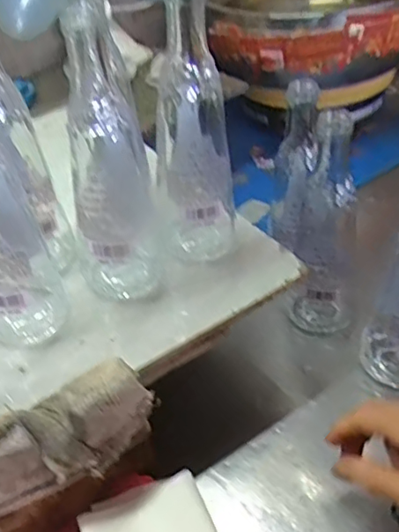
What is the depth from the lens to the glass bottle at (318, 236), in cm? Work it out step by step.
Edge pixels: (330, 109), (319, 336)
True size across the view ≈ 20.1 cm
Size in pixels = √((330 − 319)² + (336 − 109)²) = 227 px
Focal length ≈ 560 px
Distance = focal length × true size / size in pixels = 560 × 20.1 / 227 = 49.6 cm
